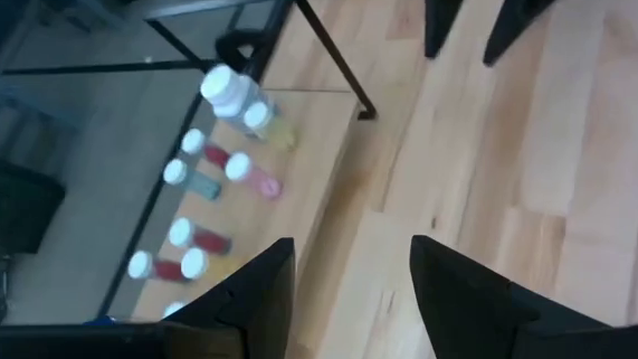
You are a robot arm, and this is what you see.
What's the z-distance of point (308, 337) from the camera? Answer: Approximately 0.353 m.
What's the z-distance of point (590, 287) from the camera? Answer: Approximately 0.265 m.
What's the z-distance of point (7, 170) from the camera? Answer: Approximately 2.184 m.
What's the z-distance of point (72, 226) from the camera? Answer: Approximately 2.175 m.
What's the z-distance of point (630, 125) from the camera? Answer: Approximately 0.294 m.
